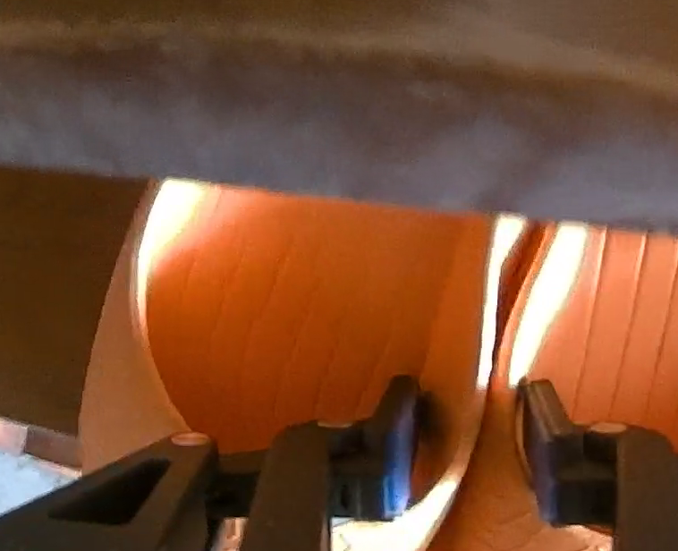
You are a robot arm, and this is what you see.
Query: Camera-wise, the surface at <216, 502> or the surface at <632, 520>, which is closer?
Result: The surface at <632, 520>
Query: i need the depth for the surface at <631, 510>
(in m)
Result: Approximately 0.072 metres
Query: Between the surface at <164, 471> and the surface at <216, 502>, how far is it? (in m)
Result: Approximately 0.009 metres
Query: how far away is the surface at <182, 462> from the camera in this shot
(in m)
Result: Approximately 0.090 metres
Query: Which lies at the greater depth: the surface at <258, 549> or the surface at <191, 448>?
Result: The surface at <191, 448>
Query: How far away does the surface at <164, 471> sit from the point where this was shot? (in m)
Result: Approximately 0.091 metres
